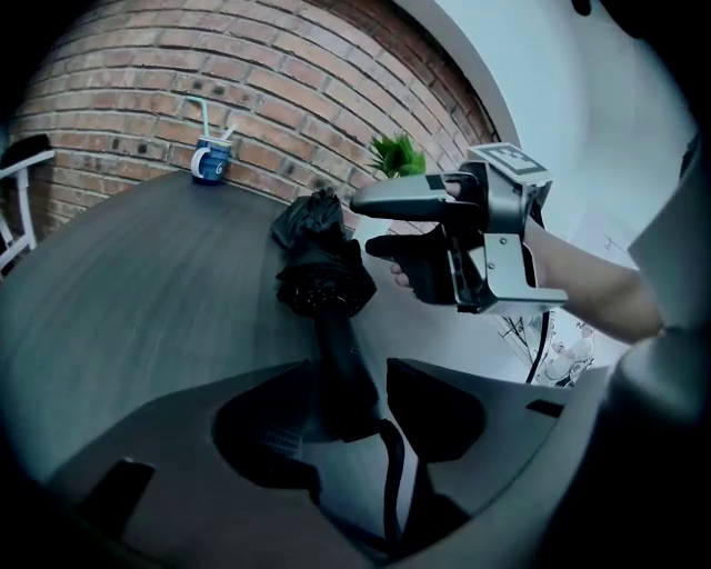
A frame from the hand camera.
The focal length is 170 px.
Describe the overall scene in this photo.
A wide-angle view shows a grey tabletop beside a brick wall, with a black folded umbrella, a blue mug and a green plant. A person's arm reaches in from the right wearing a metal and black gripper device with a square marker on top. The dark jaws of another gripper are visible at the bottom, around the umbrella's lower end.

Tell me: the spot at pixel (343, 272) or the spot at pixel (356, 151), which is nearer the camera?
spot at pixel (343, 272)

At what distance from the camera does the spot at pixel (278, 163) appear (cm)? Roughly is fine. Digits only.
35

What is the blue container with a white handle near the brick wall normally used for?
It looks like a mug, which is normally used for holding drinks.

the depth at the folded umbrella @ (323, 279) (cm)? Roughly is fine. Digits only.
14

